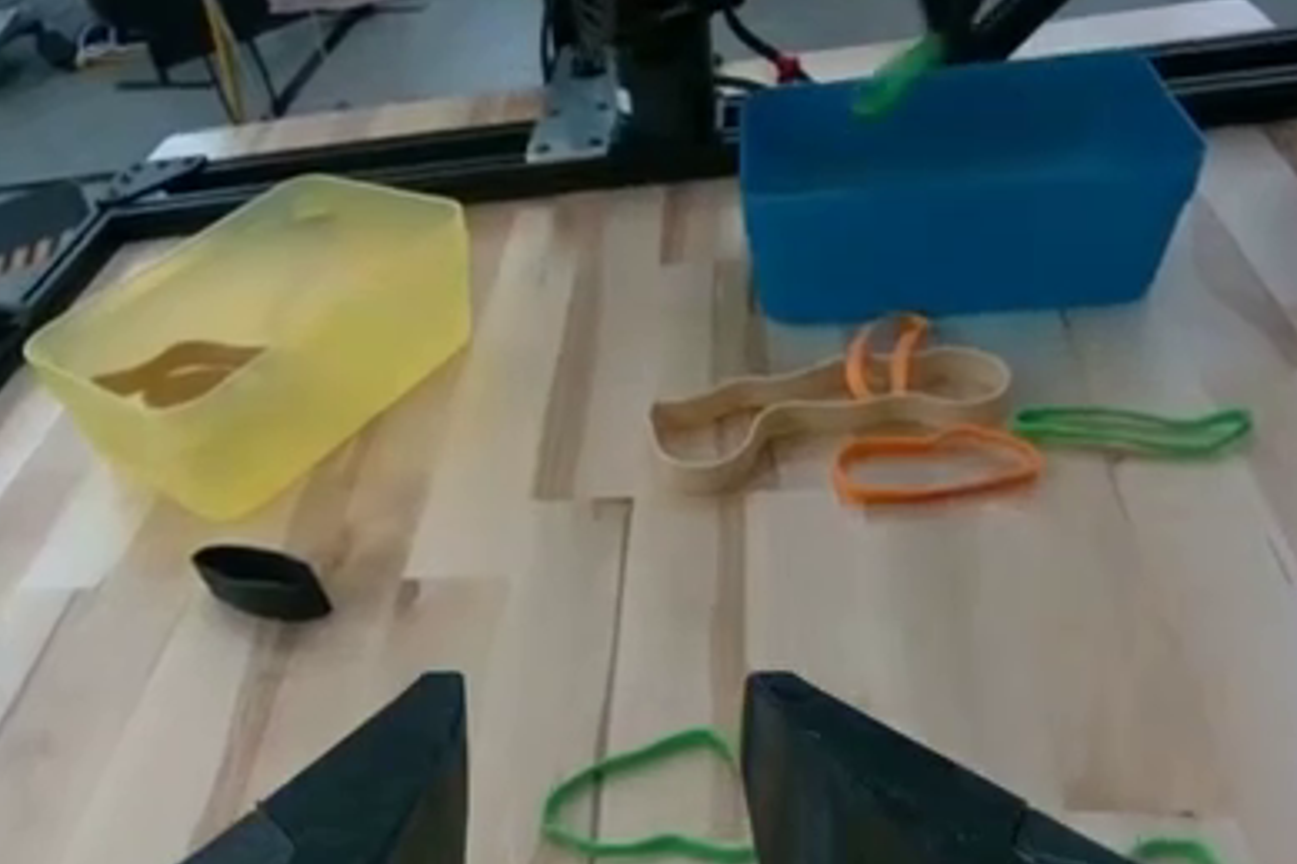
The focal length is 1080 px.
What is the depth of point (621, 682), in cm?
36.7
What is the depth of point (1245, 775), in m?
0.299
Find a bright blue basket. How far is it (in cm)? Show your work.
Location: (978, 201)
Edges: (746, 210), (1198, 171)
Apparent size = √((1198 - 746)² + (210 - 171)²) = 454 px
Real size ≈ 17.9 cm
Distance = focal length · real size / apparent size = 1080 · 17.9 / 454 = 42.6 cm
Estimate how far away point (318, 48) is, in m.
3.505
